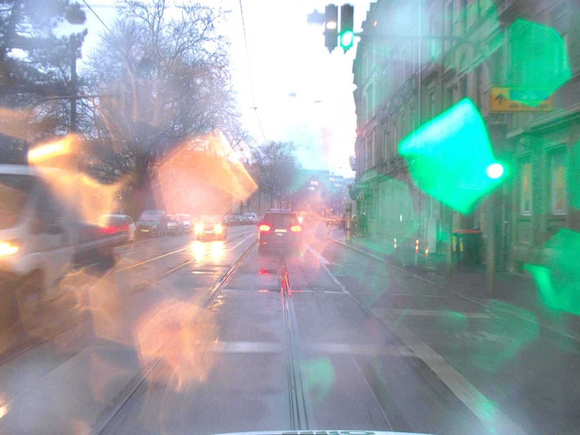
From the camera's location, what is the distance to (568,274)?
44.4 ft

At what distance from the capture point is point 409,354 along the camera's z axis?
6723 mm

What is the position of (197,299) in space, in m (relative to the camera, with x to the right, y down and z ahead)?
(-1.68, 1.42, 10.70)

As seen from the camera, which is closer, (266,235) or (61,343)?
(61,343)

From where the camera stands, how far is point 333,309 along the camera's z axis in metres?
9.84

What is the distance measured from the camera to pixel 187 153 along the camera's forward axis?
182 ft

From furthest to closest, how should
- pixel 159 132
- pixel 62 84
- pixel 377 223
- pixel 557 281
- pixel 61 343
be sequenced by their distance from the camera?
pixel 377 223 > pixel 159 132 > pixel 62 84 > pixel 557 281 > pixel 61 343

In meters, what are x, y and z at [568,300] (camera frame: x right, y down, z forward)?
(5.45, 1.55, 11.36)

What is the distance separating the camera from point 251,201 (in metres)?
23.8

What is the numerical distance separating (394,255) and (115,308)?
10583 millimetres

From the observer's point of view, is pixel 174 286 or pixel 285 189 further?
pixel 285 189

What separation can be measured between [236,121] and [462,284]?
1700 inches

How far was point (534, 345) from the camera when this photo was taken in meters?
7.49

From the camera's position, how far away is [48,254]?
8.09 metres

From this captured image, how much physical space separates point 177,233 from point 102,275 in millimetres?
33493

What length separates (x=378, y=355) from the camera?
22.0 ft

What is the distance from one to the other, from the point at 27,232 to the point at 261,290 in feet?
18.5

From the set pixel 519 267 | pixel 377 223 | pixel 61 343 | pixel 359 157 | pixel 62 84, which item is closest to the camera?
pixel 61 343

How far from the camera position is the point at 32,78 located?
112ft

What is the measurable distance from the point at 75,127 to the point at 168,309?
24.4 meters

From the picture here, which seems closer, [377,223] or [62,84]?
[62,84]

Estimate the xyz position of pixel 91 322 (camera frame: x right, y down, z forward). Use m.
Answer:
(-2.82, 1.42, 8.33)

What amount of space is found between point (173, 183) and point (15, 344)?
6076cm
